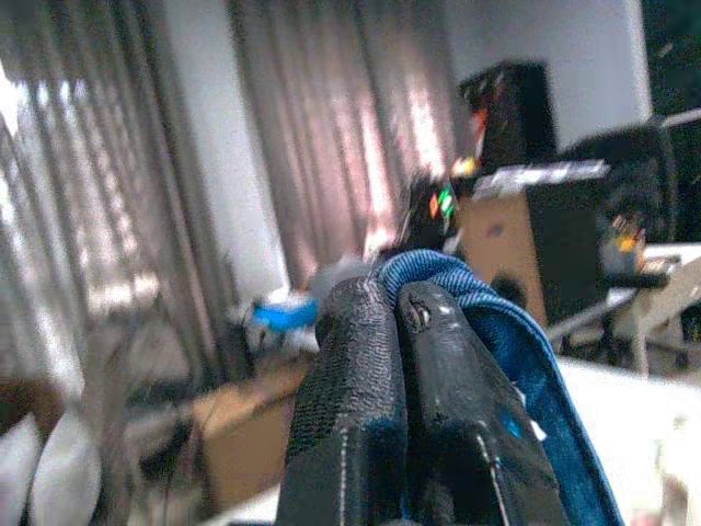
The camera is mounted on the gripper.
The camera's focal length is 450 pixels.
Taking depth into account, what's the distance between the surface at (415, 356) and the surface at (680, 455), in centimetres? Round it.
44 cm
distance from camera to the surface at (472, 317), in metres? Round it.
0.10 m
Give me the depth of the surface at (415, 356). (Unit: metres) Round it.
0.07 m
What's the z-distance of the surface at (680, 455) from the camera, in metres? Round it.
0.38 m
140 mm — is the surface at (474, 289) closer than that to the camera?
yes
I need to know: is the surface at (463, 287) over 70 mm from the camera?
yes
